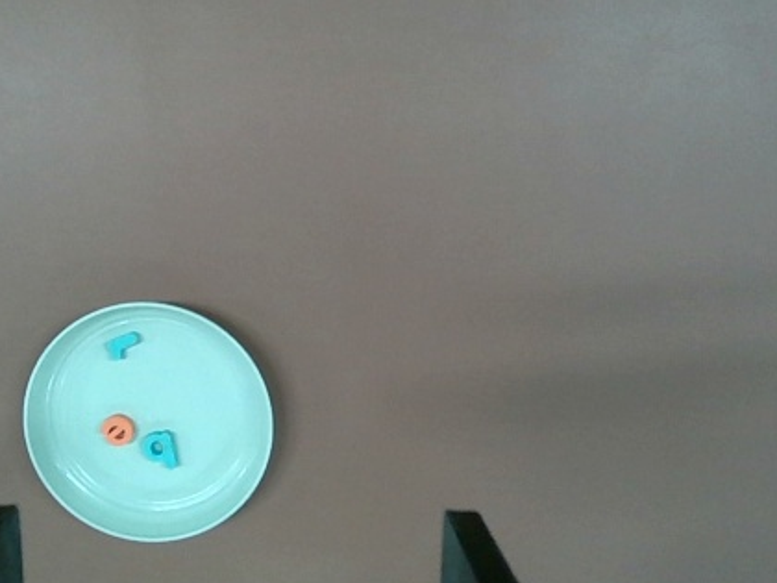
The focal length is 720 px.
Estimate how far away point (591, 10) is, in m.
0.535
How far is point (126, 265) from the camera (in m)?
0.571
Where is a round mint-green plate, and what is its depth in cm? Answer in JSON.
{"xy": [189, 382], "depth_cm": 57.8}
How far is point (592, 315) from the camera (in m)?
0.569
